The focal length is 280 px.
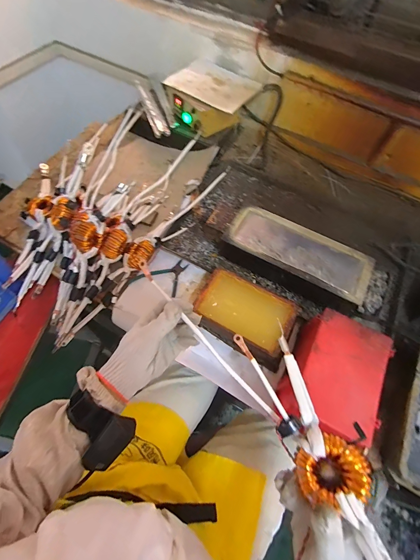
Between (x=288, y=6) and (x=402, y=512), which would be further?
(x=402, y=512)

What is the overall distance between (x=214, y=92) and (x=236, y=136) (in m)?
0.174

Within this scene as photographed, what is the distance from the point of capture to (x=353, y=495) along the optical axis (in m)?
0.280

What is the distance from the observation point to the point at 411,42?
0.694 meters

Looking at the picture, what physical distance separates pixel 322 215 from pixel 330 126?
1.026 feet

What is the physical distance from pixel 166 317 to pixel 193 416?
0.360m

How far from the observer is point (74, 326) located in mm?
654

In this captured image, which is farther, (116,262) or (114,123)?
(114,123)

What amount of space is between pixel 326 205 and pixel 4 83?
1.350 meters

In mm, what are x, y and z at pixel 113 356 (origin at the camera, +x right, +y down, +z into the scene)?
(-129, 103, 375)

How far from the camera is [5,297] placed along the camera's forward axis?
2.260ft

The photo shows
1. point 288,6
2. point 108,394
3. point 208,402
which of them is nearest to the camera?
point 108,394

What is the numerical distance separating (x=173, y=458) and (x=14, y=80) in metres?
1.512

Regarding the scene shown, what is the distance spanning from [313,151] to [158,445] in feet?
3.280

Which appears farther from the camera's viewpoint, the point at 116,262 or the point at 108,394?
the point at 116,262

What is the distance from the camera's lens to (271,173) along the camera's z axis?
918mm

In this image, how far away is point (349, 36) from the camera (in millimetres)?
743

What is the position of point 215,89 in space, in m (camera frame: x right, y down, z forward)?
(0.018, -0.594, 0.874)

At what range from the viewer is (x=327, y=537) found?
0.878 ft

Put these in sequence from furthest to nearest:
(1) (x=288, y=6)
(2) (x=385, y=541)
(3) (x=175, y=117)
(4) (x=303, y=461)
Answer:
(2) (x=385, y=541), (3) (x=175, y=117), (1) (x=288, y=6), (4) (x=303, y=461)

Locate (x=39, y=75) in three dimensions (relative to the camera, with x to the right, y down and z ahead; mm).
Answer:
(-729, -876, 1203)

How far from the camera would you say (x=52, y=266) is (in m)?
0.729

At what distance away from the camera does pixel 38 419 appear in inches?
13.86
